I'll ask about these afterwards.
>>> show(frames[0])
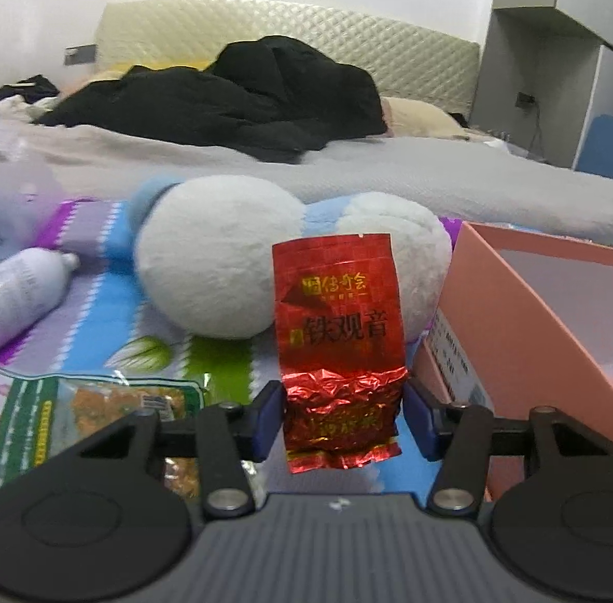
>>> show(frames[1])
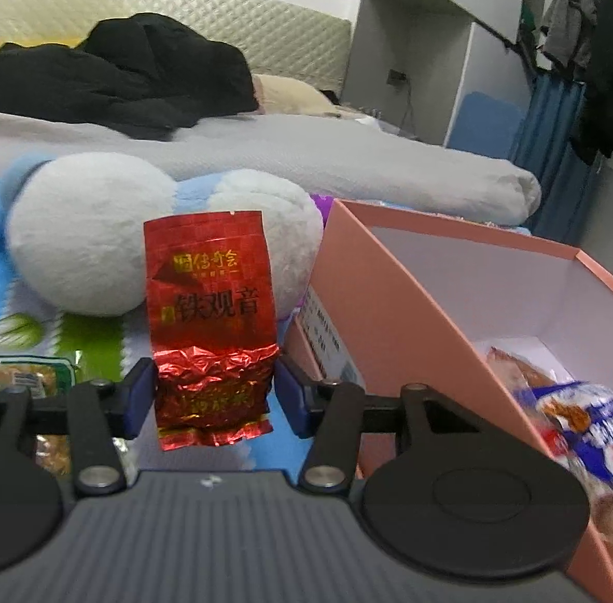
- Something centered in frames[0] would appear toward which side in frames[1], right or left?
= left
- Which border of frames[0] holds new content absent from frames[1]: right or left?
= left
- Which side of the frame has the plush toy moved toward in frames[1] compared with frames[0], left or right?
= left
